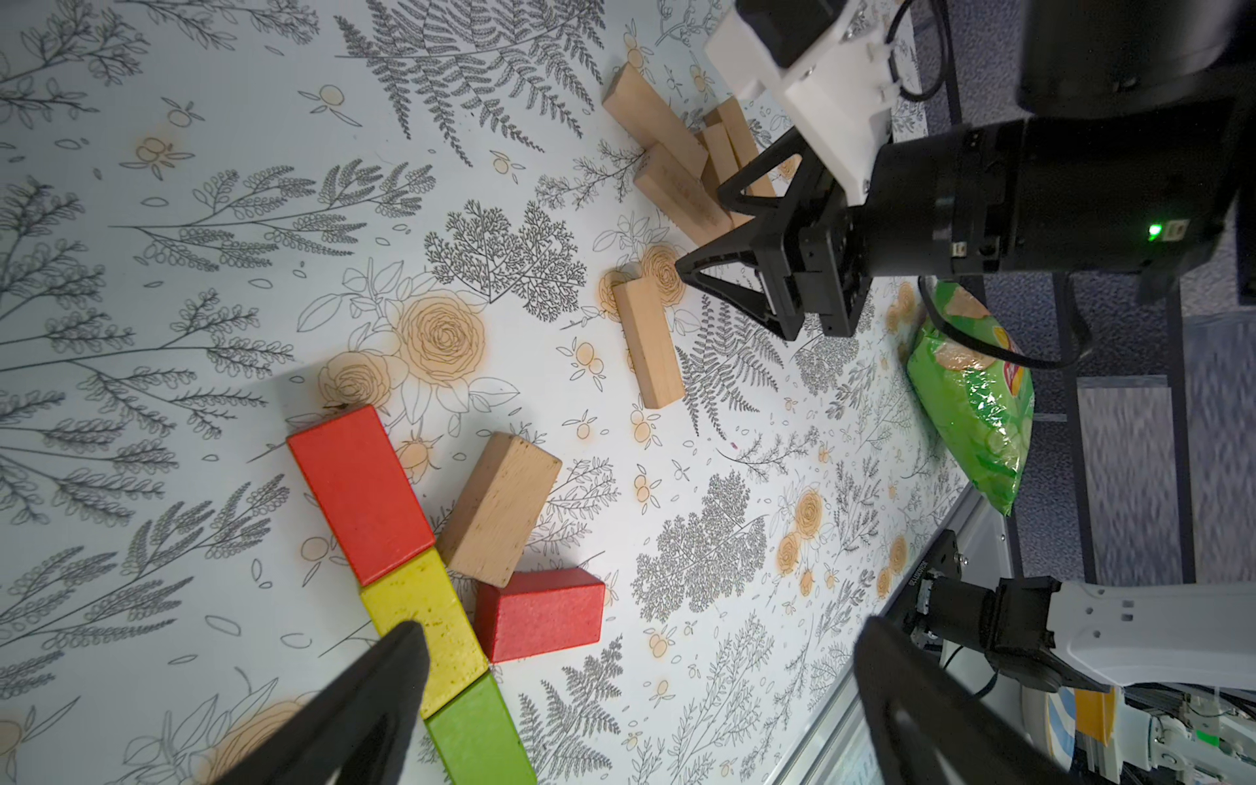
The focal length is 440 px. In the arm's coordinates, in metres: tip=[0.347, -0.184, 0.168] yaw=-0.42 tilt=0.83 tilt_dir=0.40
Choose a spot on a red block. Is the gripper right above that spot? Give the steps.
Red block: at (347, 459)
Where the gripper would land: (469, 538)
Error right in the picture ≈ -0.046 m
Error up in the picture ≈ 0.033 m
Picture right, in the arm's axes = (cos(yaw), sin(yaw)) = (cos(-0.42), sin(-0.42)) = (0.913, -0.408)
Picture up, in the arm's axes = (-sin(yaw), cos(yaw)) = (0.408, 0.913)
Move = error right × picture right + error up × picture up = -0.046 × (0.913, -0.408) + 0.033 × (0.408, 0.913) = (-0.029, 0.049) m
Target = tip + move = (0.347, -0.184) + (-0.029, 0.049) = (0.318, -0.135) m
Length of the move = √((-0.029)² + 0.049²) = 0.057 m
Lined up (within 0.02 m)? 0.057 ≥ 0.02, so no
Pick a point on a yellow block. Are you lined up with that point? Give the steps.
Yellow block: at (412, 593)
Where the gripper would land: (469, 538)
Error right in the picture ≈ -0.022 m
Error up in the picture ≈ -0.017 m
Picture right, in the arm's axes = (cos(yaw), sin(yaw)) = (cos(-0.42), sin(-0.42)) = (0.913, -0.408)
Picture up, in the arm's axes = (-sin(yaw), cos(yaw)) = (0.408, 0.913)
Move = error right × picture right + error up × picture up = -0.022 × (0.913, -0.408) + (-0.017) × (0.408, 0.913) = (-0.027, -0.007) m
Target = tip + move = (0.347, -0.184) + (-0.027, -0.007) = (0.320, -0.191) m
Length of the move = √((-0.027)² + (-0.007)²) = 0.028 m
Lined up (within 0.02 m)? 0.028 ≥ 0.02, so no
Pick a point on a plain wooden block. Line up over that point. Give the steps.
Plain wooden block: at (504, 497)
Where the gripper would land: (469, 538)
Error right in the picture ≈ 0.015 m
Error up in the picture ≈ 0.015 m
Picture right, in the arm's axes = (cos(yaw), sin(yaw)) = (cos(-0.42), sin(-0.42)) = (0.913, -0.408)
Picture up, in the arm's axes = (-sin(yaw), cos(yaw)) = (0.408, 0.913)
Move = error right × picture right + error up × picture up = 0.015 × (0.913, -0.408) + 0.015 × (0.408, 0.913) = (0.020, 0.008) m
Target = tip + move = (0.347, -0.184) + (0.020, 0.008) = (0.367, -0.176) m
Length of the move = √(0.020² + 0.008²) = 0.022 m
Already lined up (within 0.02 m)? 0.022 ≥ 0.02, so no
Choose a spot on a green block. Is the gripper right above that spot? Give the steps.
Green block: at (473, 734)
Where the gripper would land: (469, 538)
Error right in the picture ≈ 0.005 m
Error up in the picture ≈ -0.078 m
Picture right, in the arm's axes = (cos(yaw), sin(yaw)) = (cos(-0.42), sin(-0.42)) = (0.913, -0.408)
Picture up, in the arm's axes = (-sin(yaw), cos(yaw)) = (0.408, 0.913)
Move = error right × picture right + error up × picture up = 0.005 × (0.913, -0.408) + (-0.078) × (0.408, 0.913) = (-0.027, -0.073) m
Target = tip + move = (0.347, -0.184) + (-0.027, -0.073) = (0.320, -0.257) m
Length of the move = √((-0.027)² + (-0.073)²) = 0.078 m
Lined up (within 0.02 m)? 0.078 ≥ 0.02, so no
